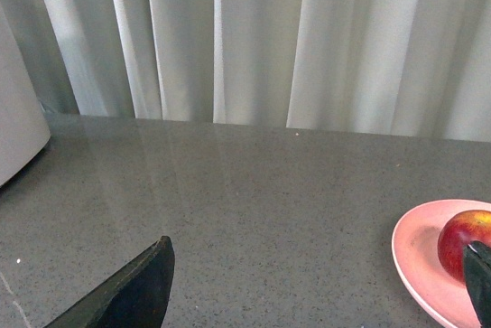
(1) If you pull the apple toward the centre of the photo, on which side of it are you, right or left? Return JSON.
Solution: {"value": "left"}
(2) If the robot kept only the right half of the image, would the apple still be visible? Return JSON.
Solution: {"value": "yes"}
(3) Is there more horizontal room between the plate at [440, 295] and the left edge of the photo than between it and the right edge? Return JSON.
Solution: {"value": "yes"}
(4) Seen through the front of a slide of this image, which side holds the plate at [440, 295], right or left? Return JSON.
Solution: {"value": "right"}
